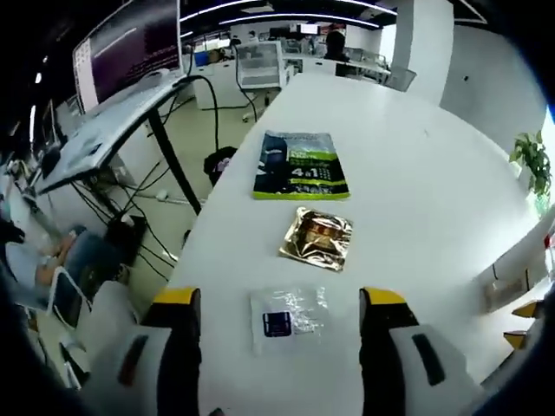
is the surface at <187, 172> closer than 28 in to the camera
Nope.

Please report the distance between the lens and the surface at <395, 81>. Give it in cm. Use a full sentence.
From the viewpoint of this photo, the surface at <395, 81> is 135.9 cm away.

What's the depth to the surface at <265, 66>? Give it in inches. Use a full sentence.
The surface at <265, 66> lies at roughly 53.9 in from the camera.

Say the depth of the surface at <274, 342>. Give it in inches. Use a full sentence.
The surface at <274, 342> lies at roughly 4.8 in from the camera.

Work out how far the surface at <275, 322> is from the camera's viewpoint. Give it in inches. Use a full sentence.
The estimated depth of the surface at <275, 322> from the camera is 5.2 in.

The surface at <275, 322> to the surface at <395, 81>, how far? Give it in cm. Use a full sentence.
The segment joining the surface at <275, 322> and the surface at <395, 81> has a length of 232.5 cm.

